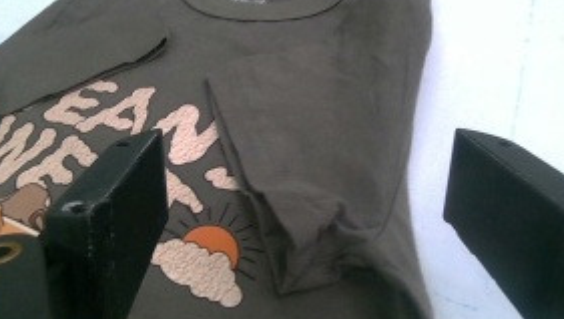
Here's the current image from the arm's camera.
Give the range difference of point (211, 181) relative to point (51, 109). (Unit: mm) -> -37 millimetres
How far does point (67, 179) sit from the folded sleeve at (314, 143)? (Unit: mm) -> 115 millimetres
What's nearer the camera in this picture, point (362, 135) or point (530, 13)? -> point (362, 135)
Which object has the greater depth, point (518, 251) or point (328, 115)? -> point (328, 115)
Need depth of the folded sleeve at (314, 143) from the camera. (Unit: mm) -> 197 millimetres
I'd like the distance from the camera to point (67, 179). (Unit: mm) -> 199 millimetres
